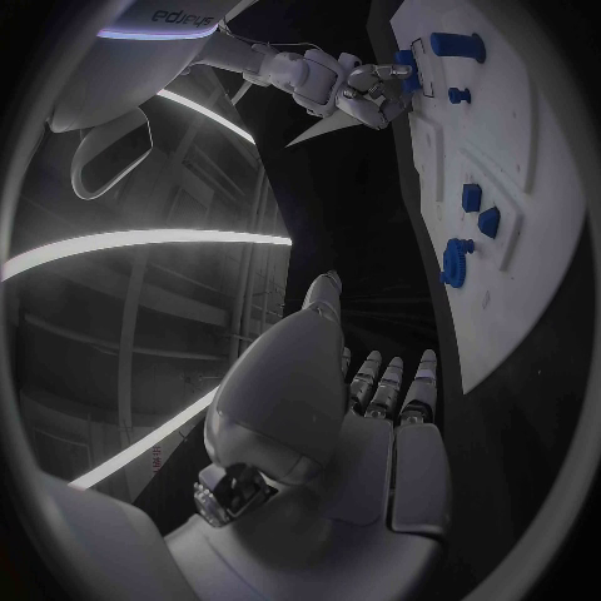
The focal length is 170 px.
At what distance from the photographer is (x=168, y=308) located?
1.53 metres

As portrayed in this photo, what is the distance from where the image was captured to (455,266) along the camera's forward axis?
0.15m

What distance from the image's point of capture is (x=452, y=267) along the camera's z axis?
0.16m

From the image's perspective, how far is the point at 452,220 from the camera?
0.16 m
